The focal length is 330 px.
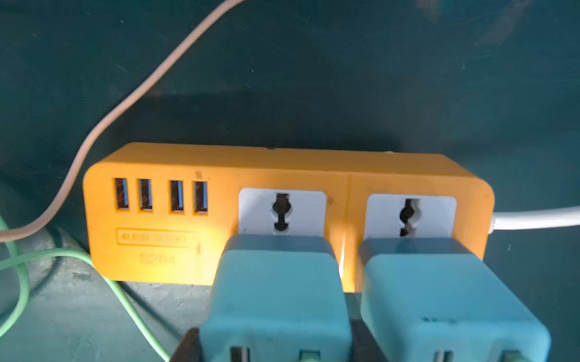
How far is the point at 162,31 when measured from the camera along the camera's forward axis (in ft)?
0.47

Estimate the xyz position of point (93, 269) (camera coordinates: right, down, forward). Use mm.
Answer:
(-104, 43, 167)

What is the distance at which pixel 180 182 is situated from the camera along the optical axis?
0.13 meters

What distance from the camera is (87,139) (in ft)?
0.48

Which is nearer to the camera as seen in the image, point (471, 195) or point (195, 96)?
point (471, 195)

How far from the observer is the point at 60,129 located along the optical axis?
146 mm

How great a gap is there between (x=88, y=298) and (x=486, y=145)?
0.23m

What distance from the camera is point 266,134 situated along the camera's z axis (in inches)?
6.42

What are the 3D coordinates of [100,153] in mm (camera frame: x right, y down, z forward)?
(-92, -13, 151)

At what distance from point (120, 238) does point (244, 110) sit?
3.04 inches

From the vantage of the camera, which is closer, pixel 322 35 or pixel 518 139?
pixel 322 35

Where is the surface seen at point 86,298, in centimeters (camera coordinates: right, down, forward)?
(-11.0, 5.9, 17.1)

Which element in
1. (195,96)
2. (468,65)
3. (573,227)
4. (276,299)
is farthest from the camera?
(573,227)

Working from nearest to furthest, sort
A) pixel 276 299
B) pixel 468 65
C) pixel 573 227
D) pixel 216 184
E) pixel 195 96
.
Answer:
pixel 276 299, pixel 216 184, pixel 195 96, pixel 468 65, pixel 573 227

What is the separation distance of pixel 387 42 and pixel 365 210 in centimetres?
8.3

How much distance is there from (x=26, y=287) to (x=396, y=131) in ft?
0.67

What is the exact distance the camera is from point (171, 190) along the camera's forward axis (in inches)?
5.05

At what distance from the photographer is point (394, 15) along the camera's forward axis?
0.522 feet

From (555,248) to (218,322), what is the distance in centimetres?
21.9

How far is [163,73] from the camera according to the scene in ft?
0.48

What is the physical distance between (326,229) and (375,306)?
0.03m

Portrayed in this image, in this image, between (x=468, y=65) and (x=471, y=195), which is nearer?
(x=471, y=195)

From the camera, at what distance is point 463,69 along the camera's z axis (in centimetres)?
17.2
